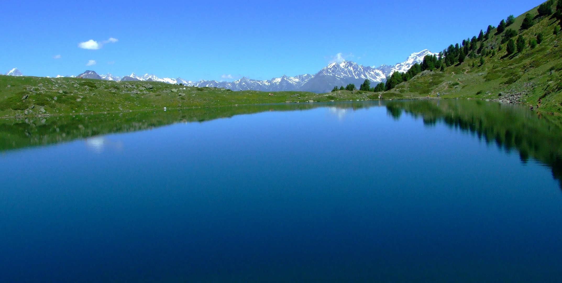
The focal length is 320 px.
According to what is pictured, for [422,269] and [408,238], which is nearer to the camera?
[422,269]

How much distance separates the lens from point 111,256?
1320 centimetres

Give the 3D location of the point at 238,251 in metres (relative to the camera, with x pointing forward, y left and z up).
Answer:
(12.94, 1.70, -4.43)

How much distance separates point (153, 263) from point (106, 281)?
5.34 ft

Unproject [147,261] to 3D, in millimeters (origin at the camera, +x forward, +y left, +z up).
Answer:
(12633, 5268, -4712)

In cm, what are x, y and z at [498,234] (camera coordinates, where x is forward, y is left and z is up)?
(1359, -919, -392)

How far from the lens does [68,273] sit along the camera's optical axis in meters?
12.1

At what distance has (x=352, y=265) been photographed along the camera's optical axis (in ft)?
38.2

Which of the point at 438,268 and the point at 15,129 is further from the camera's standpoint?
the point at 15,129

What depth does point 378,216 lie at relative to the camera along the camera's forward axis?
621 inches

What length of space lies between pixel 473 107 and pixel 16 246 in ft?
275

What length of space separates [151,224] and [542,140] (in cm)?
3668

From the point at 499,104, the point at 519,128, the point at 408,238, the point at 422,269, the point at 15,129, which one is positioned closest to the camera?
the point at 422,269

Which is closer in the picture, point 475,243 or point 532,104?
point 475,243

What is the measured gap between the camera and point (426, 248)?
1255 cm

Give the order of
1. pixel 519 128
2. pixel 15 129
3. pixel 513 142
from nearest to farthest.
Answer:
1. pixel 513 142
2. pixel 519 128
3. pixel 15 129

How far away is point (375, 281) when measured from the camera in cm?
1068

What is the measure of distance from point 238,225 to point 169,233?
3.23 m

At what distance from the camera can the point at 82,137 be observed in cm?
4881

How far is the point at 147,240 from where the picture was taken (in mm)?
14320

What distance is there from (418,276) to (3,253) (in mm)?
16968

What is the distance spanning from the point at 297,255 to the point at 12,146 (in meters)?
48.1

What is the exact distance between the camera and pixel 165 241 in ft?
46.5
